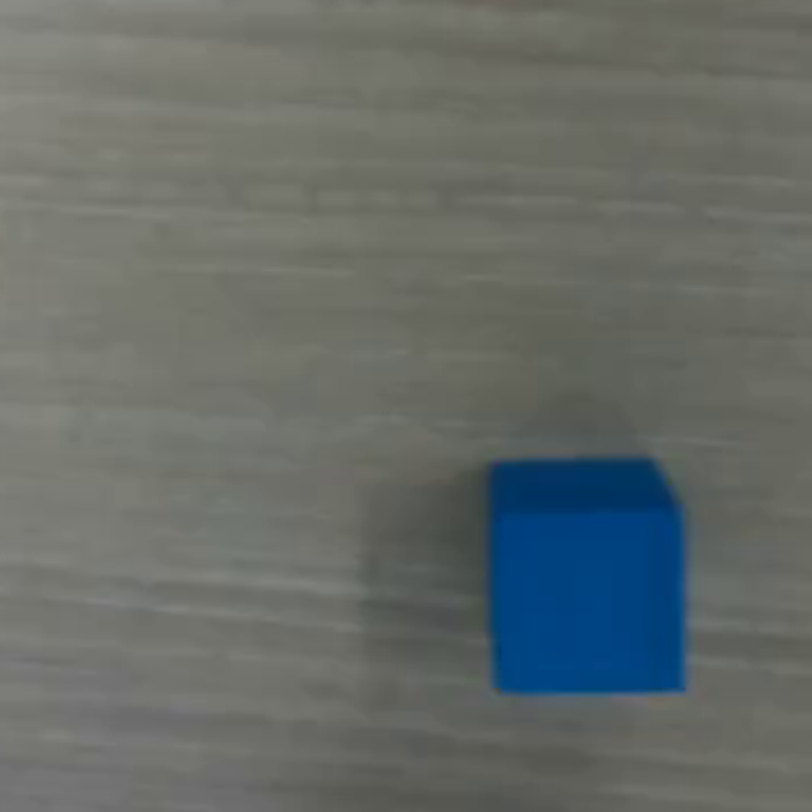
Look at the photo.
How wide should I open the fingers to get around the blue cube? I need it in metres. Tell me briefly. Just about 0.025 m.
